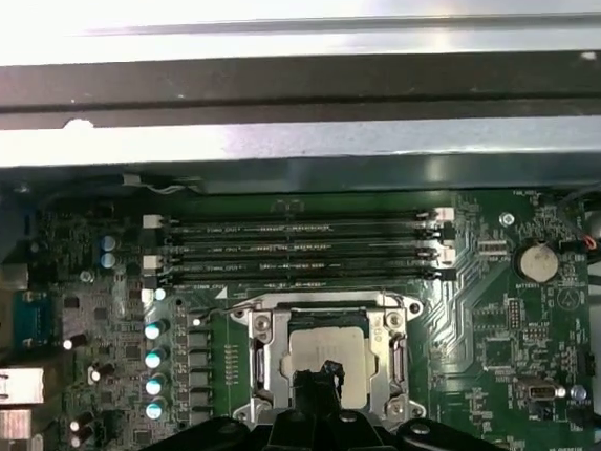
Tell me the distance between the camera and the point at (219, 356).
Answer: approximately 22.4 centimeters
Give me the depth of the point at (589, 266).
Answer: approximately 24.8 centimeters
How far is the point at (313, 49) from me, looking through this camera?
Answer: approximately 24.8 centimeters
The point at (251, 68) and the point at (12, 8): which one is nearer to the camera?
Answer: the point at (251, 68)
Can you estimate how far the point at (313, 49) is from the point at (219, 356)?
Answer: approximately 18.5 centimeters
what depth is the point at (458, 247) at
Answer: approximately 23.0 centimeters
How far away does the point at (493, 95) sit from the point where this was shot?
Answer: approximately 7.6 centimeters
